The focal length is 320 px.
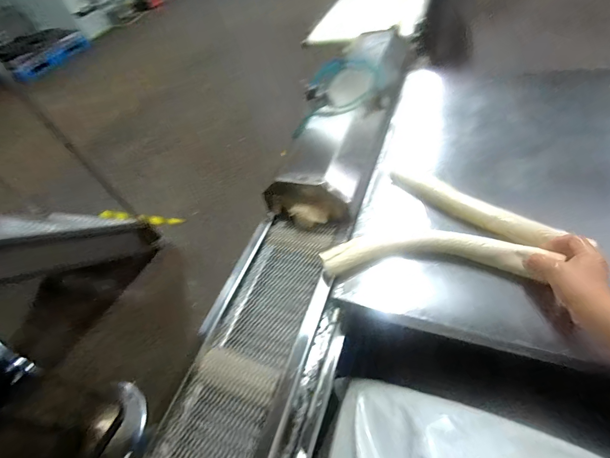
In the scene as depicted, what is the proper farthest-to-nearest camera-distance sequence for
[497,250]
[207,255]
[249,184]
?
[249,184] → [207,255] → [497,250]

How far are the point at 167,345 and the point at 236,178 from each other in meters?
1.280

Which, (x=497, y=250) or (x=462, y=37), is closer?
(x=497, y=250)

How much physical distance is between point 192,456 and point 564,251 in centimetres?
64.3

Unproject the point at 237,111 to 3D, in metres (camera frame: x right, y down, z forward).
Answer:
(-0.562, -0.978, 2.630)

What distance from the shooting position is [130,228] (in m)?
1.776

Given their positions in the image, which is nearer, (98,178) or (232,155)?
(98,178)

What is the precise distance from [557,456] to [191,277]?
69.82 inches

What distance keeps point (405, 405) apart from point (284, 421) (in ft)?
0.750

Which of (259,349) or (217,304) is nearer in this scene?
(259,349)

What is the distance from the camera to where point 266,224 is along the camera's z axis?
73.5cm

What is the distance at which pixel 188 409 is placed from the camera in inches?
20.43

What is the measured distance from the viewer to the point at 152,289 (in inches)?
69.90

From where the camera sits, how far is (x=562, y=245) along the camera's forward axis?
0.480m

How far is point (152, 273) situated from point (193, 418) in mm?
1450

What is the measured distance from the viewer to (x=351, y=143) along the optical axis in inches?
31.59

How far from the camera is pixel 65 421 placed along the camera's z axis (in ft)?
3.802

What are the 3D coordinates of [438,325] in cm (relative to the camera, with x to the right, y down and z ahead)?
(21.8, 15.8, 51.8)

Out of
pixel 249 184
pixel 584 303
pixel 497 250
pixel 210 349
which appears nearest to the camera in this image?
pixel 584 303

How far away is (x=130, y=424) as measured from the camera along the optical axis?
1299 mm

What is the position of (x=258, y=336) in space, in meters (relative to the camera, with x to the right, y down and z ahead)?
(-0.084, 0.195, 0.574)

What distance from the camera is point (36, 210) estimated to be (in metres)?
1.933

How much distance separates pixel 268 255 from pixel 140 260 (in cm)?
137.8
